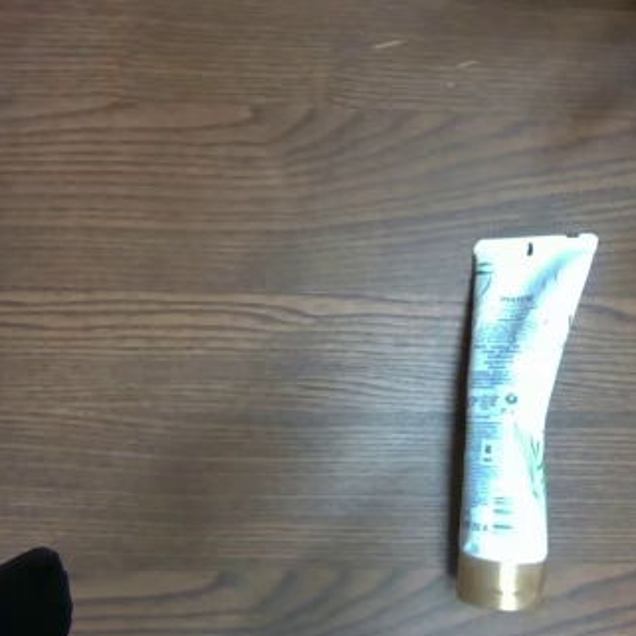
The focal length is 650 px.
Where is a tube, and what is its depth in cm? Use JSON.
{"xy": [531, 268], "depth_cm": 37.3}
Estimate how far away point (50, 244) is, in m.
0.388
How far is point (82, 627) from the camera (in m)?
0.361
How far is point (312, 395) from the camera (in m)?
0.388
